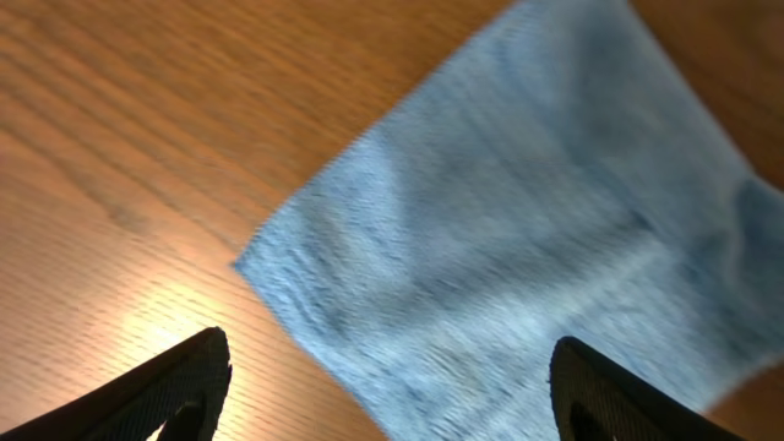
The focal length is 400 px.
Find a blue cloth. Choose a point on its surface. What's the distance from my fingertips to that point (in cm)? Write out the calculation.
Where the fingertips would meet: at (387, 364), depth ≈ 9.5 cm
Blue cloth: at (515, 221), depth ≈ 21.2 cm
Ahead = object depth − fingertip depth = 21.2 − 9.5 = 11.7 cm
Right of the fingertips ≈ 6.8 cm
Down from the fingertips ≈ -3.4 cm
Total distance = √(ahead² + right² + down²) = √(11.7² + 6.8² + (-3.4)²) = 14.0 cm
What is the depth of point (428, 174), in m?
0.207
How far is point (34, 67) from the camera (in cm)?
19.2
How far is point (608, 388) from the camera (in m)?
0.072
